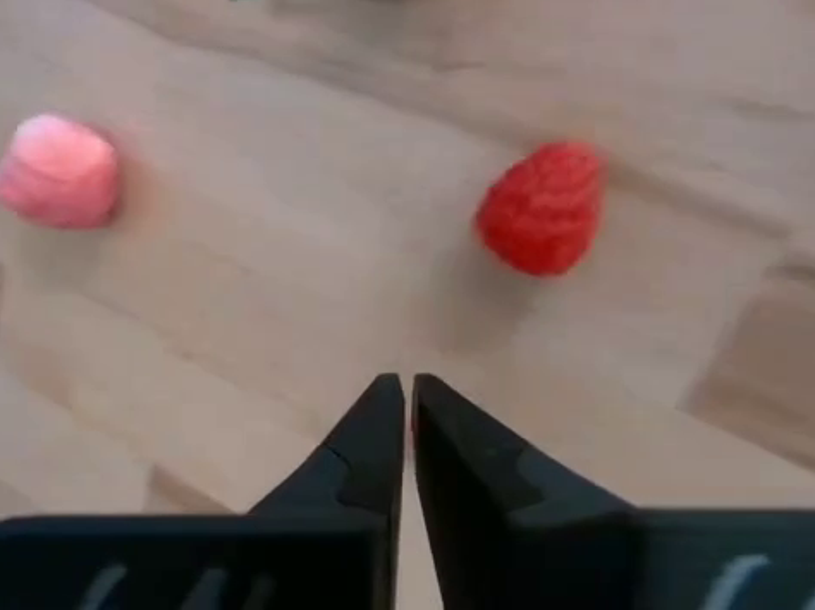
1. Supposing the image were spun a quarter turn twice, would the red berry at pixel (539, 208) lie to the left or right of the pink berry at pixel (55, 169)? Return JSON.
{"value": "left"}
2. Is a leftward move in the image the correct choice for getting from the red berry at pixel (539, 208) to the pink berry at pixel (55, 169)? Return JSON.
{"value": "yes"}
